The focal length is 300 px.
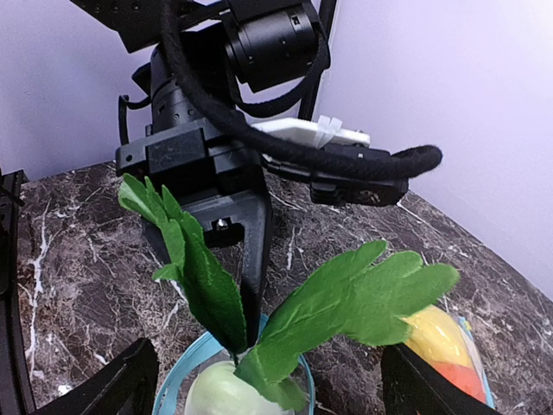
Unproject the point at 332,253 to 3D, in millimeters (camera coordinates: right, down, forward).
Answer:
(88, 63, 399)

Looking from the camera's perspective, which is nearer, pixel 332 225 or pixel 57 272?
pixel 57 272

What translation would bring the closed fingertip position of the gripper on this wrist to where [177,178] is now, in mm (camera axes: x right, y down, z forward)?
(-41, -65, 33)

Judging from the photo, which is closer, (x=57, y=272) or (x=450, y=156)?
(x=57, y=272)

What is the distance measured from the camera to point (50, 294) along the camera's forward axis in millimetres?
263

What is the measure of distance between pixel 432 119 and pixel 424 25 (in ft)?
0.683

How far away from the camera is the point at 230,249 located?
0.374 m

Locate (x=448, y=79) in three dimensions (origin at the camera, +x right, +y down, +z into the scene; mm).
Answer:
(366, -261, 489)

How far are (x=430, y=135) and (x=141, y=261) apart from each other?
0.592m

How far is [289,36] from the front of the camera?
0.162m

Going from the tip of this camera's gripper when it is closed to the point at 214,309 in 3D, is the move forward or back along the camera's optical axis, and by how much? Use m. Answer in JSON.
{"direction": "forward", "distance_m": 0.025}

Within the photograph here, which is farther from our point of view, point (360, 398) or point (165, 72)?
point (360, 398)

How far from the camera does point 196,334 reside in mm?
271

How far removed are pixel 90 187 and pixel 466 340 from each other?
56.3 cm

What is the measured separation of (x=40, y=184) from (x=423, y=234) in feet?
2.225

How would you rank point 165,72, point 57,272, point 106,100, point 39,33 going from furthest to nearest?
point 106,100 > point 39,33 > point 57,272 > point 165,72

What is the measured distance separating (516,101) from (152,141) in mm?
596

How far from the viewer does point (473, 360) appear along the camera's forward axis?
21.3cm

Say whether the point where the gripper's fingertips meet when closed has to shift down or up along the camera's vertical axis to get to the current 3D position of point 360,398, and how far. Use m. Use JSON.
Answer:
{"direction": "down", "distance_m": 0.130}

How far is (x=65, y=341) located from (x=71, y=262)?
111mm

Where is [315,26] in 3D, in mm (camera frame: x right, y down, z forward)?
(30, -115, 163)

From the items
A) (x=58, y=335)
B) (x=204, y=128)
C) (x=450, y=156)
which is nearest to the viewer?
(x=204, y=128)

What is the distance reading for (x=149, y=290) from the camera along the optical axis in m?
0.301

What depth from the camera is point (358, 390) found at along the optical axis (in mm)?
243

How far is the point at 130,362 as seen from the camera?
74 mm

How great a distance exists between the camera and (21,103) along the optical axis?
37.5cm

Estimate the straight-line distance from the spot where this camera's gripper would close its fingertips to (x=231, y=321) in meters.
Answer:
0.033
